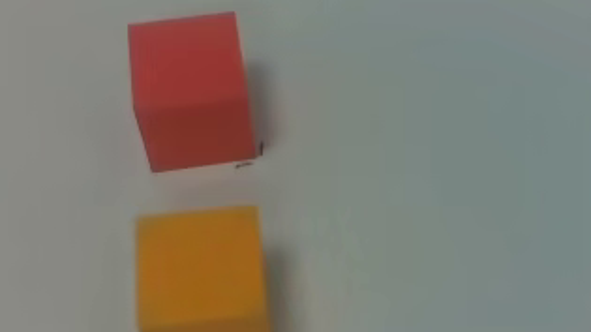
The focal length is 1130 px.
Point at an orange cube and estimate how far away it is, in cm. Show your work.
Position in the image: (203, 289)
Endpoints: (137, 299), (265, 284)
Size in pixels = √((265 − 137)² + (299 − 284)²) = 129 px
Real size ≈ 4.0 cm
Depth = focal length × real size ÷ size in pixels = 1130 × 4.0 ÷ 129 = 35.0 cm
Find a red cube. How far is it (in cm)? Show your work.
Position in the image: (186, 62)
Endpoints: (180, 20), (200, 166)
Size in pixels = √((200 − 180)² + (166 − 20)²) = 147 px
Real size ≈ 5.5 cm
Depth = focal length × real size ÷ size in pixels = 1130 × 5.5 ÷ 147 = 42.3 cm
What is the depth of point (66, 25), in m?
0.470
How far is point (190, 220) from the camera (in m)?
0.367
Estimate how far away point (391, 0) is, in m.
0.474
